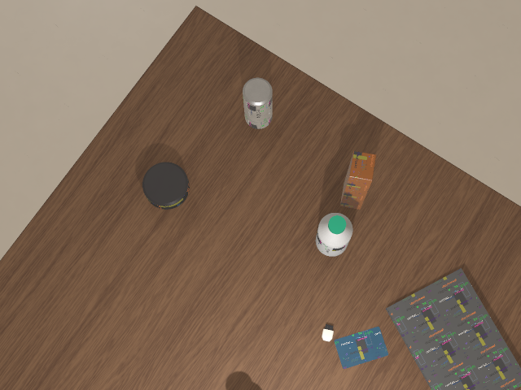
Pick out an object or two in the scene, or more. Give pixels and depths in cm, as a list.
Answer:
- box [357, 179]: 138.3 cm
- bottle [334, 234]: 143.0 cm

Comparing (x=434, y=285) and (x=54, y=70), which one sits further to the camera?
(x=54, y=70)

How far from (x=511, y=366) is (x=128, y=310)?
27.21 inches

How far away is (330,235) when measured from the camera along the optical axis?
1434mm

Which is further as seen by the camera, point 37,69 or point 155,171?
point 37,69

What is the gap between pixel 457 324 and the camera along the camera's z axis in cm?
149.4

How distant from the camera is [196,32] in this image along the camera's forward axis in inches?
65.44

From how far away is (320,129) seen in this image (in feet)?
5.268

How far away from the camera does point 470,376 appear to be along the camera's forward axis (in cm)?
147.0

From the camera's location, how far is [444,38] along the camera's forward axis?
2.355 m

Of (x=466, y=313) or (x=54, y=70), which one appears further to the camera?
(x=54, y=70)

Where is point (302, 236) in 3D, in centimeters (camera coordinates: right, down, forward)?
(7.8, 7.6, 155.2)

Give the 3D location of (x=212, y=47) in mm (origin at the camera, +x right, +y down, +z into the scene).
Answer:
(-96, -292, 1653)

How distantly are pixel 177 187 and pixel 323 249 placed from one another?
293 mm

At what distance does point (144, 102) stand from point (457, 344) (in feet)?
2.431

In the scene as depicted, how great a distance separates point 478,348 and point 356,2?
1230 millimetres

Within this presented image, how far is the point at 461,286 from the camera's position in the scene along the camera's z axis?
4.959ft

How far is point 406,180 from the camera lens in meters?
1.577
